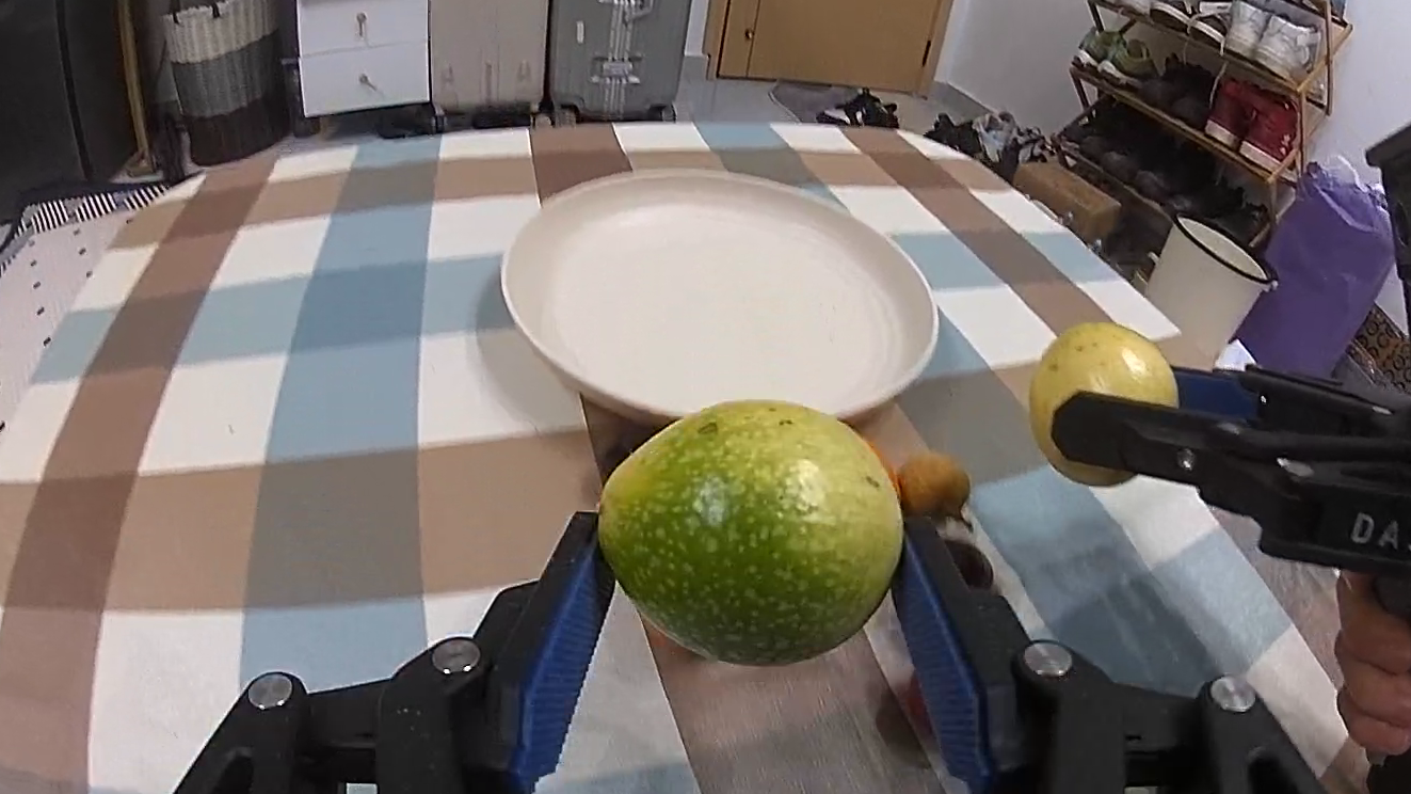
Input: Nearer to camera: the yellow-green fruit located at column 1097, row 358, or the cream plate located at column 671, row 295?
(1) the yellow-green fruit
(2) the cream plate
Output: (1)
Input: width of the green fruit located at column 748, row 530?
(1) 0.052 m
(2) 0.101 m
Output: (1)
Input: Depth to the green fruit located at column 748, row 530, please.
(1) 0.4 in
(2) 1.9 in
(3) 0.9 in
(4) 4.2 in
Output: (4)
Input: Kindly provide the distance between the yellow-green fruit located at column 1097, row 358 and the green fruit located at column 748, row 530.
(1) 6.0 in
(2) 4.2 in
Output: (1)
